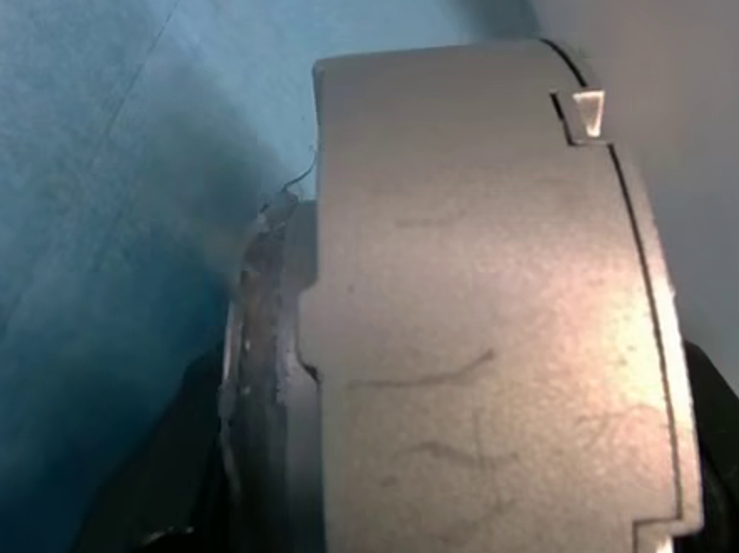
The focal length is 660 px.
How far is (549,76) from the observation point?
0.08 metres

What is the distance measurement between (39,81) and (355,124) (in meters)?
0.07

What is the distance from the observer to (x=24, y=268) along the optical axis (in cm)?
10.0

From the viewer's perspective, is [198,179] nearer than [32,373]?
No

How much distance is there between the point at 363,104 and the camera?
0.245 feet

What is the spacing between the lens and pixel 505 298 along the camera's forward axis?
62mm

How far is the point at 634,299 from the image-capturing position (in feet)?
0.21

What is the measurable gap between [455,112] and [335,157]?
1.4 centimetres

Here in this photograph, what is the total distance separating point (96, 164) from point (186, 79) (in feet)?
0.11

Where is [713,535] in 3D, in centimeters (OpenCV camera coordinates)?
(3.5, 2.6, 6.8)

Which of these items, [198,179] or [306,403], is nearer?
[306,403]

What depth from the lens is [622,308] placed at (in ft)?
0.20

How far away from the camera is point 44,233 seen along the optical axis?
103 millimetres

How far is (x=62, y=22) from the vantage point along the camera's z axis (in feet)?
0.37

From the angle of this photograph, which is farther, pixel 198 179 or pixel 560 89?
pixel 198 179

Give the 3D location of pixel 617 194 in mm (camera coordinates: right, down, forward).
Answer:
(25, -8, 67)

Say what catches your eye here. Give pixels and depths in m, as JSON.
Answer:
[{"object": "housing", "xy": [482, 346], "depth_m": 0.061}]

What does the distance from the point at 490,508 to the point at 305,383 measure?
0.82 inches
